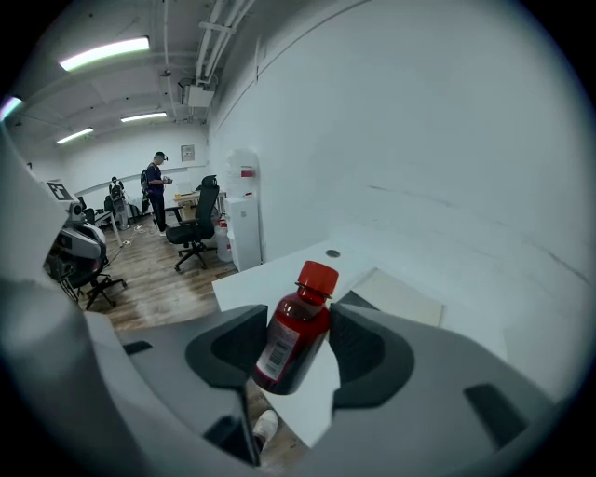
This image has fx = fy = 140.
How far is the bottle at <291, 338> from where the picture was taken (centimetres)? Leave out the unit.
8.5

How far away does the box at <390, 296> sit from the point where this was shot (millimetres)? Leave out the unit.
300

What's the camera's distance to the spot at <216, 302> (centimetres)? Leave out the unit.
109.6

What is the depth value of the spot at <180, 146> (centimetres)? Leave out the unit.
285.5

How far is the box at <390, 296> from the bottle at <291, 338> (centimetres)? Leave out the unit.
32.4

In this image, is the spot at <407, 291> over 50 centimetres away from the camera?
no

